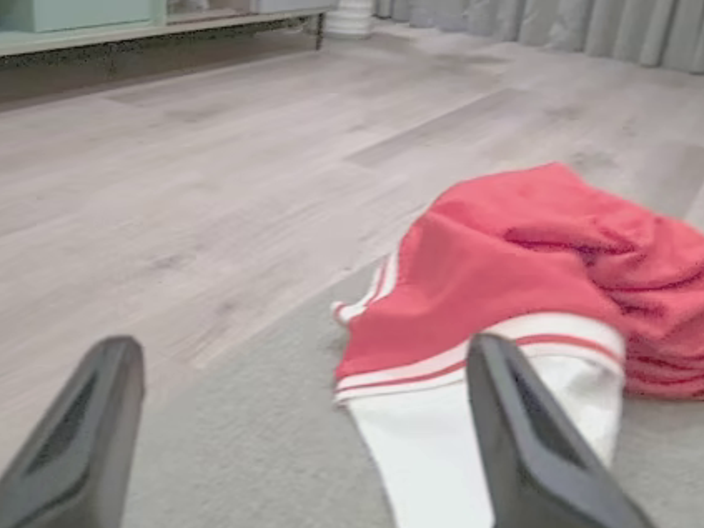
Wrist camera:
When the surface at <468, 19> and the surface at <252, 277> are compared by camera distance, the farther is the surface at <468, 19>.
The scene depth at the surface at <365, 30> is 11.5 feet.
Seen from the camera, of the surface at <589, 90> and the surface at <571, 25> the further one is the surface at <571, 25>.
Of the pair the surface at <676, 55> and the surface at <360, 467>, the one farther out is the surface at <676, 55>.
